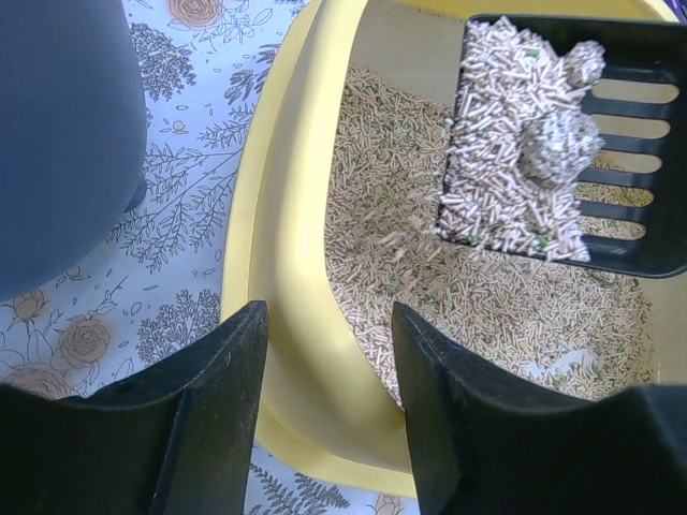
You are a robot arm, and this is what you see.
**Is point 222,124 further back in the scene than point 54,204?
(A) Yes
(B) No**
A

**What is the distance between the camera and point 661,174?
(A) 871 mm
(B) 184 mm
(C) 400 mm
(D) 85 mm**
B

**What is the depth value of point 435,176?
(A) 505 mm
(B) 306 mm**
B

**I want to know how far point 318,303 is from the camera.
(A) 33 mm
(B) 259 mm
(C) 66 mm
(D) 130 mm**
D

